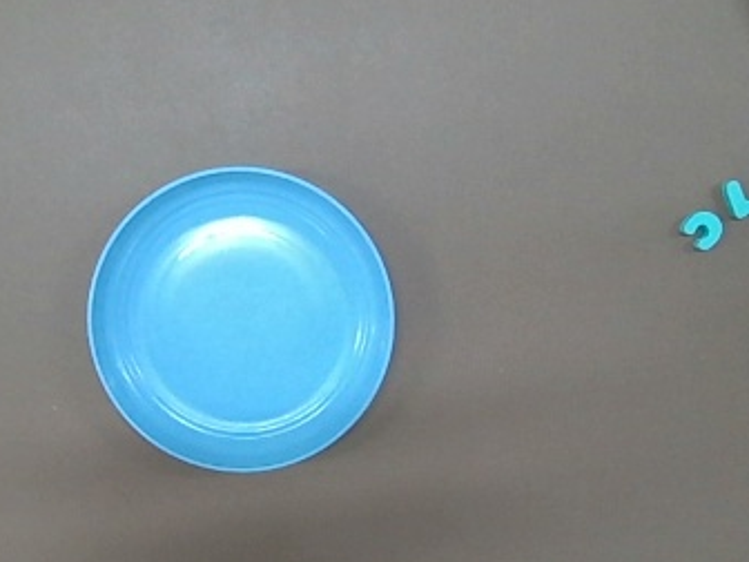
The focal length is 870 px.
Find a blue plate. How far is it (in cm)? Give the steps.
Location: (244, 302)
Opposite edges: (90, 320), (393, 320)
Apparent size = 393 - 90 = 303 px
Real size ≈ 19.6 cm
Distance from the camera = focal length · real size / apparent size = 870 · 19.6 / 303 = 56.3 cm
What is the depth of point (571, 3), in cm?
54.6
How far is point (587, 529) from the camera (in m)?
0.610
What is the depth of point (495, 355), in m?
0.586
